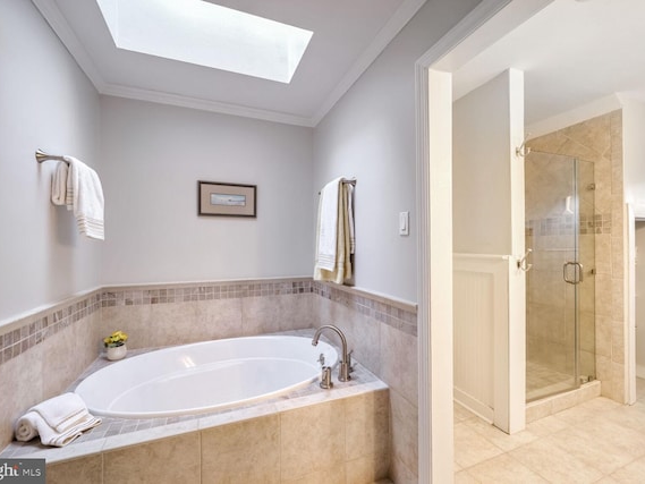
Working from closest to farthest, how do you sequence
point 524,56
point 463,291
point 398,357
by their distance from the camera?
point 398,357 → point 524,56 → point 463,291

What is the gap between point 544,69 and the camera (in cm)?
204

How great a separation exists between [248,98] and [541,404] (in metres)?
3.21

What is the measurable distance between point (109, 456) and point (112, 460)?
0.02m

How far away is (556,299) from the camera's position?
2486mm

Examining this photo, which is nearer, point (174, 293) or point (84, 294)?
point (84, 294)

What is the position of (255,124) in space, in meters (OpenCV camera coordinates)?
(-0.58, -1.04, 2.64)

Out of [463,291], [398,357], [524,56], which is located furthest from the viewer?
[463,291]

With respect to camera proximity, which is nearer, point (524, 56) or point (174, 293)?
point (524, 56)

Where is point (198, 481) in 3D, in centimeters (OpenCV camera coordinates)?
(-52, 101, 128)

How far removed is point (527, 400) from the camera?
2.17 m

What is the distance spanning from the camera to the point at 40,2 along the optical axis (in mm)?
1401

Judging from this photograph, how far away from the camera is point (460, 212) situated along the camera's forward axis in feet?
7.82

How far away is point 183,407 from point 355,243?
1.64 metres

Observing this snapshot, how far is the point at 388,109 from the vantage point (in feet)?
5.43

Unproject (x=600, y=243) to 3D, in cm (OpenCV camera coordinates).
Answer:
(236, 1, 247)

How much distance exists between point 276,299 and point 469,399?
5.73ft

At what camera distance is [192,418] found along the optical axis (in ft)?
4.48

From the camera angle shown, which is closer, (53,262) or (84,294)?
(53,262)

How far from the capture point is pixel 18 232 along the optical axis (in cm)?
130

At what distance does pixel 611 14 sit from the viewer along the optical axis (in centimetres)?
153

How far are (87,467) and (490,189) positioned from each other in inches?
103

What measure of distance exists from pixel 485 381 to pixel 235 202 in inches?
94.2
